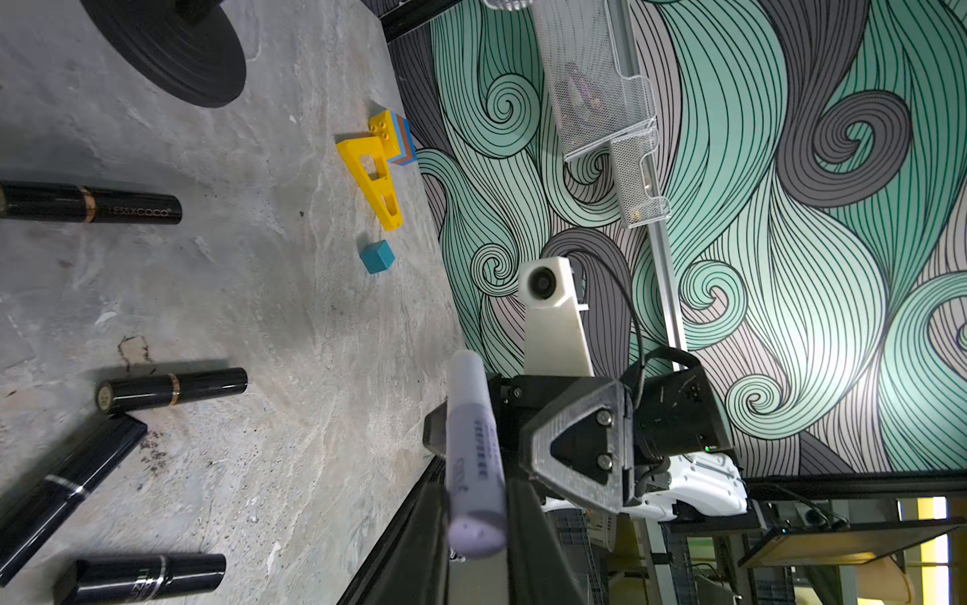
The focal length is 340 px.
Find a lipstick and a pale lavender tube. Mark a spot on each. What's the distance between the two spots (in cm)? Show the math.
Lipstick: at (169, 389), depth ≈ 21.7 cm
Pale lavender tube: at (475, 469), depth ≈ 9.6 cm
Offset in the image plane ≈ 19.7 cm
Depth offset = 21.7 - 9.6 = 12.1 cm
Distance = √(offset in the image plane² + depth offset²) = √(19.7² + 12.1²) = 23.1 cm
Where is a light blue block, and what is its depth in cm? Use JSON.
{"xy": [377, 257], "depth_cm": 44.9}
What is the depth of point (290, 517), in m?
0.294
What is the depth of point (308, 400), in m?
0.335
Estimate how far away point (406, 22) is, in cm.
68.0
